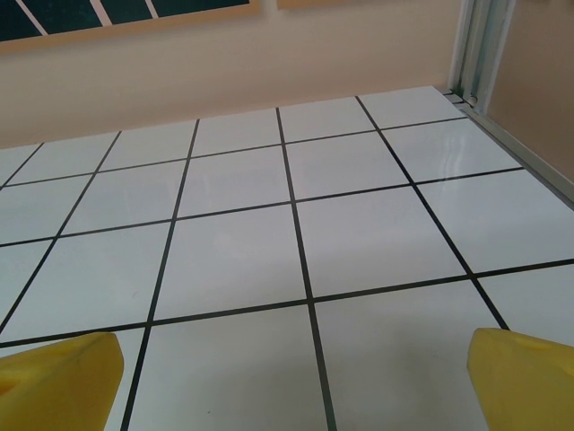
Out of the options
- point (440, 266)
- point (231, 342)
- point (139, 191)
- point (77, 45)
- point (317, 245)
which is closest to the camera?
point (231, 342)

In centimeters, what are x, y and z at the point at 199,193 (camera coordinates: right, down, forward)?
(-7.8, -2.3, 31.8)

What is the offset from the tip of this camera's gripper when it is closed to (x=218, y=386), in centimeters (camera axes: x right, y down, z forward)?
(-3.7, 5.2, 8.9)

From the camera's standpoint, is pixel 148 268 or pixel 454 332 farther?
pixel 148 268

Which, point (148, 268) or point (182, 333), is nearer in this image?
point (182, 333)

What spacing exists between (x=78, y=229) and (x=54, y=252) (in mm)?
28

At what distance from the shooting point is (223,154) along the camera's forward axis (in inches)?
14.49

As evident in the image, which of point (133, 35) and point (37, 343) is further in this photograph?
point (133, 35)

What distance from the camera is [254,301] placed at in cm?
22.0

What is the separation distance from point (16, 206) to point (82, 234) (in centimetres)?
10.3

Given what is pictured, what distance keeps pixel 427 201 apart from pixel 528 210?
2.72 inches

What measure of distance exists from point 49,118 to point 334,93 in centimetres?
37.2

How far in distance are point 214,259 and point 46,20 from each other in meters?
0.36

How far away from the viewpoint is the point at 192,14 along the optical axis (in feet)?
1.32

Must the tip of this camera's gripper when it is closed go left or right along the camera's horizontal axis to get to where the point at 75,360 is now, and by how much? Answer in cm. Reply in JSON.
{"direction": "left", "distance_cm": 4.8}

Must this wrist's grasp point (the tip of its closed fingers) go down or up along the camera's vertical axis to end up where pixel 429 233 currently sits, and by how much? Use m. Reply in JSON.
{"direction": "up", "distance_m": 0.024}

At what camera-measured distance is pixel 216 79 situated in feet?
1.46

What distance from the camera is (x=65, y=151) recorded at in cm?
42.1

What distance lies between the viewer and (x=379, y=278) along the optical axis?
0.22 meters

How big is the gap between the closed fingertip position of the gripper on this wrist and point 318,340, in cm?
10.8

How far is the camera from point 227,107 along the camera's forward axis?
1.524 ft

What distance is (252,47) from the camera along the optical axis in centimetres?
42.8

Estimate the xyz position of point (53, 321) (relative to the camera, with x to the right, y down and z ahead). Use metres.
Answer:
(-0.151, 0.066, 0.226)

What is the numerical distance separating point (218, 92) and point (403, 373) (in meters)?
0.40

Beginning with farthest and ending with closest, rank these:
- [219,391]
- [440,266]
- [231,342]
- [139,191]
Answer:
[139,191]
[440,266]
[231,342]
[219,391]

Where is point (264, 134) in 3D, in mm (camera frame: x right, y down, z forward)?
(-25, -94, 391)

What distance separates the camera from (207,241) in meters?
0.27
